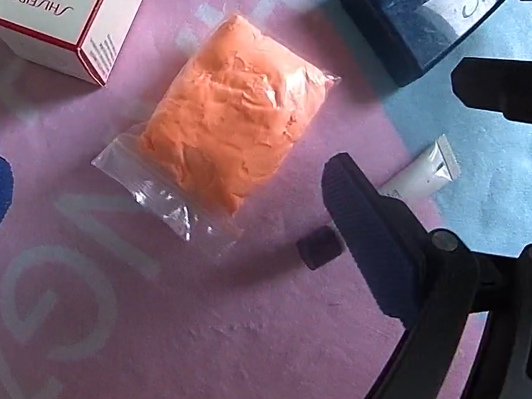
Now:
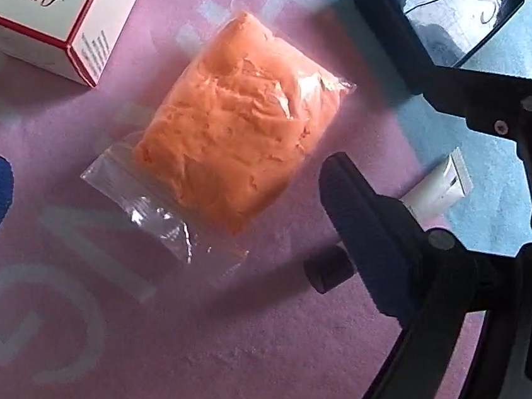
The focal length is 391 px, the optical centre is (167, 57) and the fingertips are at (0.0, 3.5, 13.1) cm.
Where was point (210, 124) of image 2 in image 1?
[204, 115]
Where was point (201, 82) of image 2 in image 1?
[196, 78]
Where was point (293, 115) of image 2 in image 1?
[279, 105]
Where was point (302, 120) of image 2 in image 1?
[288, 110]
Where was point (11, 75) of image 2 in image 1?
[28, 76]
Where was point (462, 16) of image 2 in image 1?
[444, 10]
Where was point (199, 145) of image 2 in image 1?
[195, 133]
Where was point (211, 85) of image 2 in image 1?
[205, 80]
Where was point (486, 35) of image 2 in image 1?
[470, 28]
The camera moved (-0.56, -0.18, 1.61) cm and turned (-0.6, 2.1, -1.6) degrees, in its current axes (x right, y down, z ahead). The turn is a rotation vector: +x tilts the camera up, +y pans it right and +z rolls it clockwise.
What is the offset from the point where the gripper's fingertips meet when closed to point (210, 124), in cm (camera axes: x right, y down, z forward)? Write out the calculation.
Same point in image 1: (204, 115)
Lens distortion: small
Without the rotation = (204, 115) rotated by (0.6, -2.1, 1.6) degrees = (188, 111)
Disparity in x = 188 - 210 = -22 px
Pixels from centre = 188 - 167 = 21 px
Depth = (focal length * move right - pixels from centre * move ahead) / disparity = (391 * (-0.56) - 21 * 1.61) / (-22) = (-218.96 - 33.81) / (-22) = -252.77 / (-22) = 11.5 cm
Right of the camera = (x - centre x) * depth / focal length = (210 - 167) * 11.5 / 391 = 1.3 cm
Down from the camera = (y - centre y) * depth / focal length = (124 - 57) * 11.5 / 391 = 2.0 cm
Offset = (right, down, depth) - fingertips = (1.3, 2.0, 11.5) - (0.0, 3.5, 13.1) = (1.3, -1.5, -1.6) cm
Between the fingers? no
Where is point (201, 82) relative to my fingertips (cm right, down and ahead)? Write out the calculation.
Same point in image 1: (196, 78)
Lens distortion: small
Without the rotation = (196, 78) rotated by (0.6, -2.1, 1.6) degrees = (181, 74)
Disparity in x = 181 - 201 = -20 px
Pixels from centre = 181 - 167 = 14 px
Depth = (focal length * move right - pixels from centre * move ahead) / disparity = (391 * (-0.56) - 14 * 1.61) / (-20) = (-218.96 - 22.54) / (-20) = -241.5 / (-20) = 12.1 cm
Right of the camera = (x - centre x) * depth / focal length = (201 - 167) * 12.1 / 391 = 1.1 cm
Down from the camera = (y - centre y) * depth / focal length = (82 - 57) * 12.1 / 391 = 0.8 cm
Offset = (right, down, depth) - fingertips = (1.1, 0.8, 12.1) - (0.0, 3.5, 13.1) = (1.1, -2.7, -1.0) cm
Between the fingers? no
